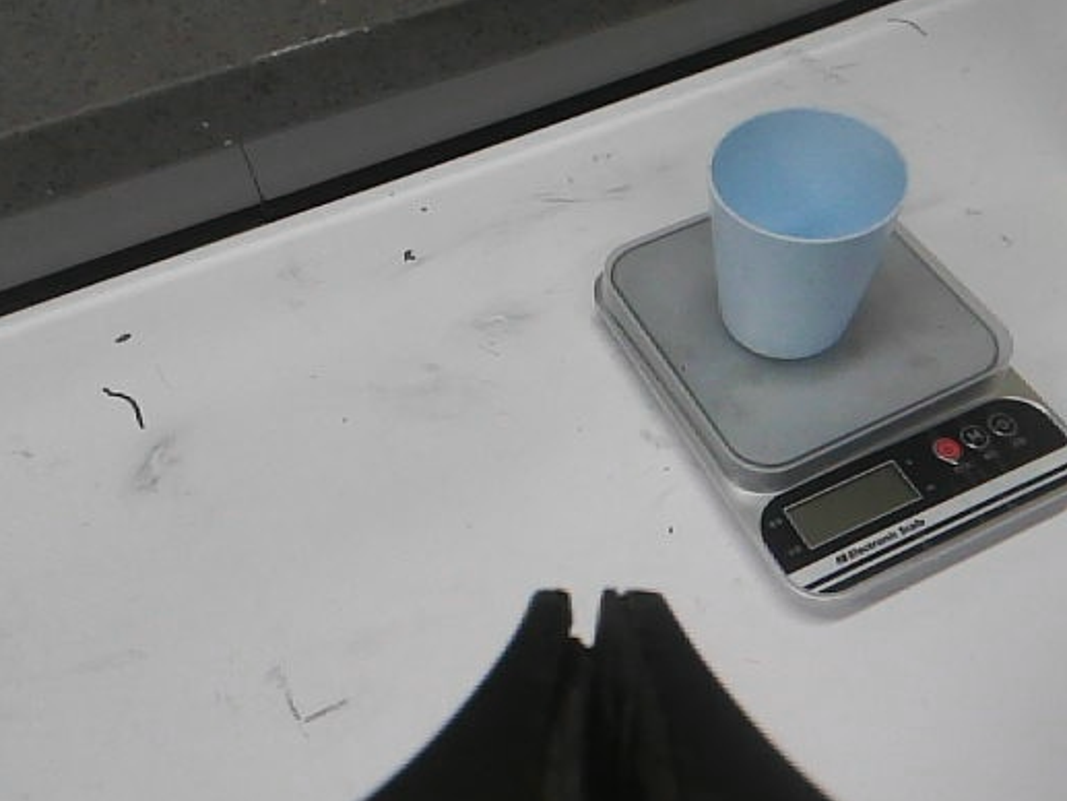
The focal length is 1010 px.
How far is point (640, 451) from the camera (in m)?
0.460
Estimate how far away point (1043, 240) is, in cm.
52.7
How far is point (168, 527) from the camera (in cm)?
44.4
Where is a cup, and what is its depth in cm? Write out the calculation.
Pixel: (805, 188)
Edge pixels: (807, 110), (807, 356)
Size in pixels = 356 - 110 = 246 px
True size: about 9.9 cm
Distance from the camera = focal length * true size / size in pixels = 1010 * 9.9 / 246 = 40.6 cm
